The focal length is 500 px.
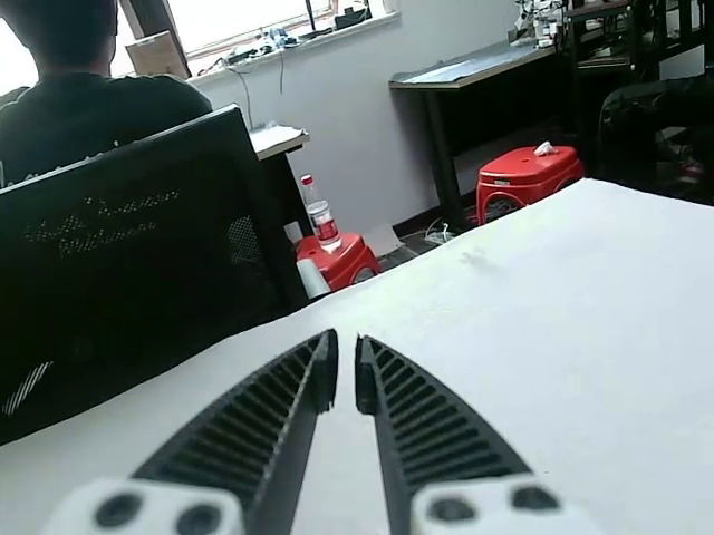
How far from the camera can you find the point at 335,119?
2.06 m

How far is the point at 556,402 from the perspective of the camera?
1.068ft

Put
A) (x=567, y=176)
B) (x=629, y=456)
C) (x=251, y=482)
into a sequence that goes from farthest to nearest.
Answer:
1. (x=567, y=176)
2. (x=629, y=456)
3. (x=251, y=482)

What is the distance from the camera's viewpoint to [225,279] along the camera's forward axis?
60.6cm

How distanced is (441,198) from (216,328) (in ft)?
5.28

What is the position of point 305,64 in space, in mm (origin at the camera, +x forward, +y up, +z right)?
(1968, 796, -240)

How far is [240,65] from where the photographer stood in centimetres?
189.4

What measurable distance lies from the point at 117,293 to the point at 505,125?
182.3 cm

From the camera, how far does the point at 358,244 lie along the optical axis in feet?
4.50

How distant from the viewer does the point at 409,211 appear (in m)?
2.28

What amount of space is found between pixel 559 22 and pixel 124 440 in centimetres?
176.8

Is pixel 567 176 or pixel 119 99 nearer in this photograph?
pixel 119 99

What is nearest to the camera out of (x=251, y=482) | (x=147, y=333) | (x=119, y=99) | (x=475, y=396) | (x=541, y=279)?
(x=251, y=482)

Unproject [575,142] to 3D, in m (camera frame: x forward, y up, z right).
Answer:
(1.673, 0.417, 0.690)

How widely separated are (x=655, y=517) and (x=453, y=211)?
6.135ft

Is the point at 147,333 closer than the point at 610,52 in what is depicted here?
Yes

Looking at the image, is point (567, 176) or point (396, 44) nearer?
point (567, 176)

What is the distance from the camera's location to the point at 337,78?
2.02 metres

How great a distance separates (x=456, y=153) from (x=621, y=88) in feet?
2.30

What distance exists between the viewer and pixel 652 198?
531mm

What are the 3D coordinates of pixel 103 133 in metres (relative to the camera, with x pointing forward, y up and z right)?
(0.776, 0.207, -0.405)

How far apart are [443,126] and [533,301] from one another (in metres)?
1.65

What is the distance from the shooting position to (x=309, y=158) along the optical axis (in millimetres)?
2075
